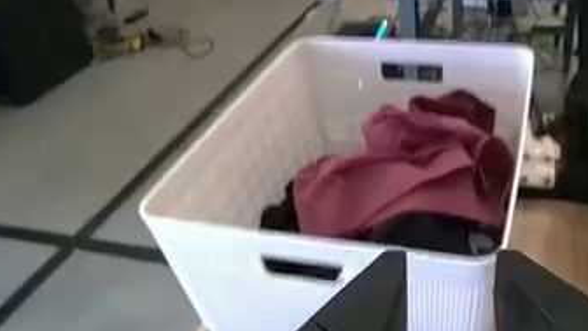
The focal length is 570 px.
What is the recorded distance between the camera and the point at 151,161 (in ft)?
8.826

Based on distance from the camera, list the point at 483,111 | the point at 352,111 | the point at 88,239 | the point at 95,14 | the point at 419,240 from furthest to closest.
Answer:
the point at 95,14, the point at 88,239, the point at 352,111, the point at 483,111, the point at 419,240

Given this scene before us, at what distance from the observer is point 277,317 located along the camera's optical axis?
1.624 feet

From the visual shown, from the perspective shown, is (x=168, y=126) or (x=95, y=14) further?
(x=95, y=14)

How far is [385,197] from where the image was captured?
0.538m

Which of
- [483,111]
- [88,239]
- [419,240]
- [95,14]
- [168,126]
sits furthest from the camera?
[95,14]

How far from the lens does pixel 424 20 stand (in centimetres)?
201.6

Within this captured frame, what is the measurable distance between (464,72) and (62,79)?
3.327 m

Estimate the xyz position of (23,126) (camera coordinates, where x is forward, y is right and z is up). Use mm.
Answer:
(3194, -1345, 192)

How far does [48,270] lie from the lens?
2.184m

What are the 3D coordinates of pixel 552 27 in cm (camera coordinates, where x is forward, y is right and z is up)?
(258.3, 124.6, 67.6)

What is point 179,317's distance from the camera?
1.843m

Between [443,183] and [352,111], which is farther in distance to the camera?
[352,111]

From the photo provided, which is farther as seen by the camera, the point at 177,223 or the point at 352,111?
the point at 352,111

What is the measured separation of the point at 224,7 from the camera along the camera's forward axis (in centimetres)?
430.5

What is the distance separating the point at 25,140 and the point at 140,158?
699mm

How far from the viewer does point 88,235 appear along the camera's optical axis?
231.3 cm

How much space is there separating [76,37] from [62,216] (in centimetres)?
159.2

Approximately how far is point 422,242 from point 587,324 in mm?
437

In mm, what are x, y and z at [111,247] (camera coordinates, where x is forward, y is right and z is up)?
(2222, -649, -303)

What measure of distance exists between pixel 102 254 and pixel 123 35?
2170mm

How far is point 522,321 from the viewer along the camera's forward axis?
3.19 inches

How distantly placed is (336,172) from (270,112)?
0.465ft
